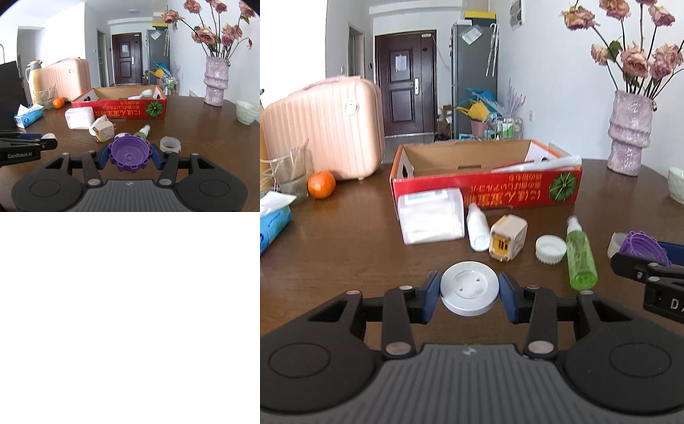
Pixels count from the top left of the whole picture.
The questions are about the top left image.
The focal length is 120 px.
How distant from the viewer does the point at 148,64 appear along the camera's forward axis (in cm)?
281.4

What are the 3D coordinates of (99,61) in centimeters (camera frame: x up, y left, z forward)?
(173.7, 96.5, 340.2)

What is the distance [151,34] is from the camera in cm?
241.6

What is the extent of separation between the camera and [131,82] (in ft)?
15.528

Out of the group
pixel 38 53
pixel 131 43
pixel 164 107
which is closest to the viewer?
pixel 164 107

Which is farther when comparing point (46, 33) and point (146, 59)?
point (146, 59)

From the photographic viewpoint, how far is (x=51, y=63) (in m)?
2.533

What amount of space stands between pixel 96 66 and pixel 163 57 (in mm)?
1861

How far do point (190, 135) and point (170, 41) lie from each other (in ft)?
9.386

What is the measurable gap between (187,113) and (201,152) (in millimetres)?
221

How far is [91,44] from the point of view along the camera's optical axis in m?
2.639

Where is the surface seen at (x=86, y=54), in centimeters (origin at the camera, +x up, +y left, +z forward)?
(149.7, 104.8, 247.2)

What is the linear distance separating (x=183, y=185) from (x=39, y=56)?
4.025 metres

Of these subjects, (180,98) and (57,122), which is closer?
(57,122)

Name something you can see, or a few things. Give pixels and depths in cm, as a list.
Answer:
- purple toothed cap [130, 154]: 13.4 cm
- tape roll [170, 144]: 25.1 cm

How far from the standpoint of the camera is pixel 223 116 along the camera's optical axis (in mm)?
385

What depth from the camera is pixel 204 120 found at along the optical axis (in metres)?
0.369

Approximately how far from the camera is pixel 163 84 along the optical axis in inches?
88.44
